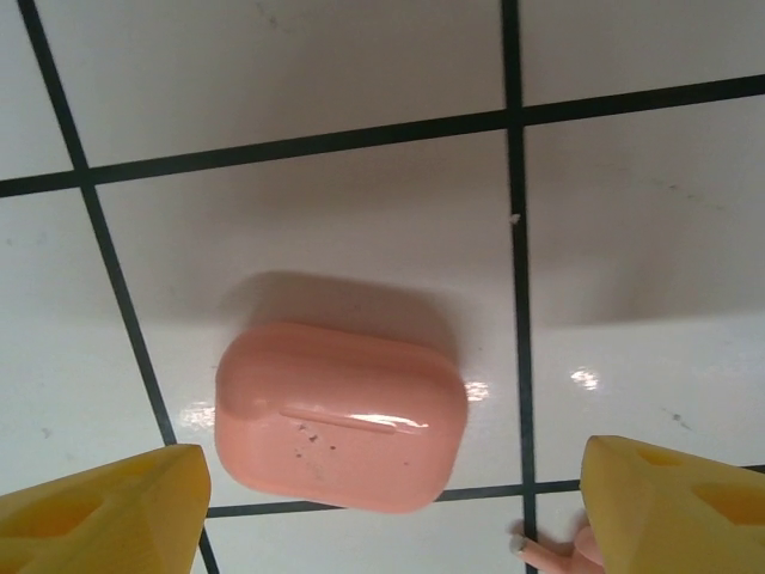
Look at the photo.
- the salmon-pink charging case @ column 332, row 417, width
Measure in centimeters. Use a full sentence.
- The width of the salmon-pink charging case @ column 332, row 417 is 6 centimeters.
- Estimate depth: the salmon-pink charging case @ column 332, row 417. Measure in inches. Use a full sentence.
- Relative to the camera, the salmon-pink charging case @ column 332, row 417 sits at a depth of 4 inches.
